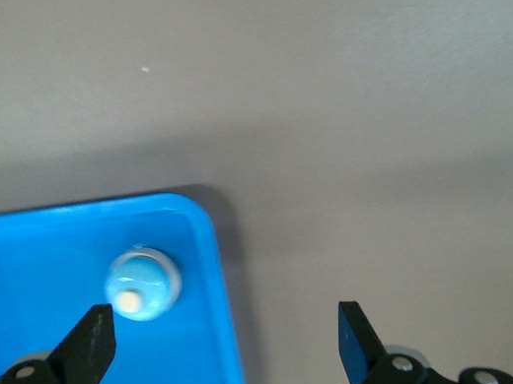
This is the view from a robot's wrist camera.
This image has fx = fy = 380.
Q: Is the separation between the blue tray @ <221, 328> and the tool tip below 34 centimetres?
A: Yes
